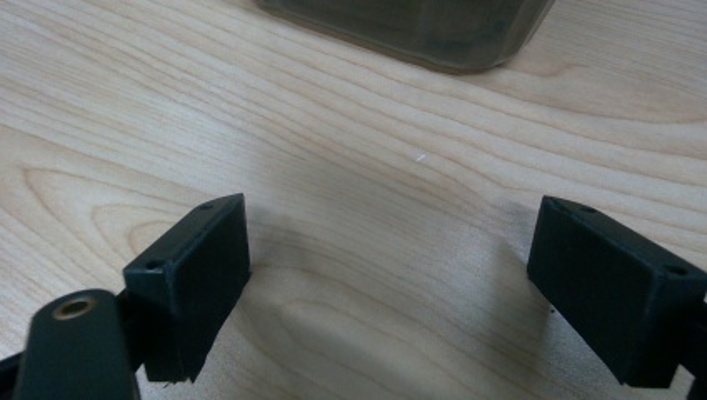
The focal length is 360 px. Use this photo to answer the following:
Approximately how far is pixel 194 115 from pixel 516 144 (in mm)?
112

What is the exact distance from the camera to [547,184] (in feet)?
0.373

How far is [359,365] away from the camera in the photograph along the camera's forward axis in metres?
0.090

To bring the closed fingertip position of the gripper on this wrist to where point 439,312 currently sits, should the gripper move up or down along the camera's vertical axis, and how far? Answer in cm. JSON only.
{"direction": "down", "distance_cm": 2.1}

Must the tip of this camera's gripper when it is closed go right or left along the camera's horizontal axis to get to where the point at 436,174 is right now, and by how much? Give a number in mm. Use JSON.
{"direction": "right", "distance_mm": 18}

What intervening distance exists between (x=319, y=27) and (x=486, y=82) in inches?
2.80

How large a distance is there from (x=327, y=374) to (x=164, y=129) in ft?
0.318

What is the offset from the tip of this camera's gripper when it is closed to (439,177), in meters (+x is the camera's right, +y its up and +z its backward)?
(0.019, 0.016, -0.003)

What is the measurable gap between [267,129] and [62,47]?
3.83 inches

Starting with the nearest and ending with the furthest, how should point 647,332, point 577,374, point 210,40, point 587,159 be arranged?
1. point 647,332
2. point 577,374
3. point 587,159
4. point 210,40

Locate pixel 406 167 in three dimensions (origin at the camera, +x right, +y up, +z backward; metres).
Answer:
(0.017, 0.011, -0.117)

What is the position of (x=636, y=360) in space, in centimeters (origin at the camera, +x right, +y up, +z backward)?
(4.9, -2.8, -6.2)

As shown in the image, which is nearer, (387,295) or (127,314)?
(127,314)

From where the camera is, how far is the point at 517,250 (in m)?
0.103

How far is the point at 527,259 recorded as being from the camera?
10.2 centimetres

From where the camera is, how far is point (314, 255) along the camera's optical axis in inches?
4.06

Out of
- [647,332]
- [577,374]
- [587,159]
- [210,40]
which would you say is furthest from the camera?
[210,40]

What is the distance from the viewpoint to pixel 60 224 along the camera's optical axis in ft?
0.356

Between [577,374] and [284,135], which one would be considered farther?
[284,135]

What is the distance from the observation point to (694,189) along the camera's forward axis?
0.369 feet

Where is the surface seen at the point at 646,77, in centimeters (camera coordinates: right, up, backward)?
(11.0, 4.6, -13.5)

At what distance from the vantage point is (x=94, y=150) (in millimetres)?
121

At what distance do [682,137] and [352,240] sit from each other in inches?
4.64

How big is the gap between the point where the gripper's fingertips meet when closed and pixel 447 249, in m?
0.021

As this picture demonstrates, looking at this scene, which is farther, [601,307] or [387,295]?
[387,295]

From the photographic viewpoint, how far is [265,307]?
0.097m

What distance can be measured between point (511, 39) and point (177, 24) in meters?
0.134
